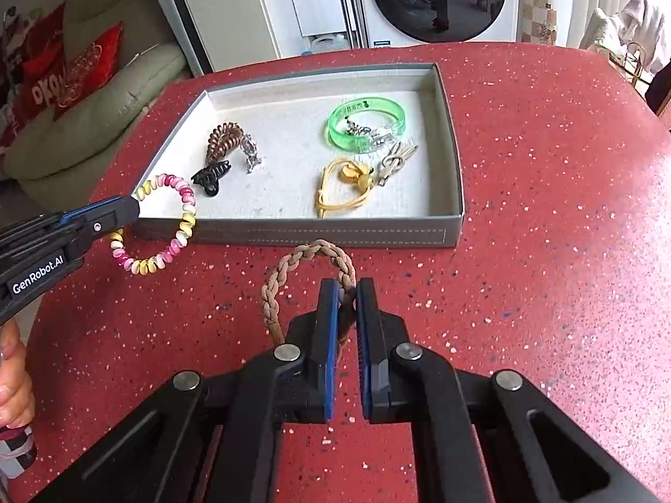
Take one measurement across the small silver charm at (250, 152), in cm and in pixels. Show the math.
True size ≈ 3.4 cm
Opposite edges: (245, 133), (254, 167)
Size in the image = √((254 - 245)² + (167 - 133)²) = 35 px
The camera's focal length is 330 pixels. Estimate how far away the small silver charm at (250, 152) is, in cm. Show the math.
Depth = focal length × true size / size in the image = 330 × 3.4 / 35 = 32.1 cm
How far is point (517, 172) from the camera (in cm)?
25.4
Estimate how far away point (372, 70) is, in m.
0.342
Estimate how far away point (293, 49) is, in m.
1.115
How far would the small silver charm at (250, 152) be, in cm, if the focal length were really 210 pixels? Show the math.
Depth = focal length × true size / size in the image = 210 × 3.4 / 35 = 20.4 cm
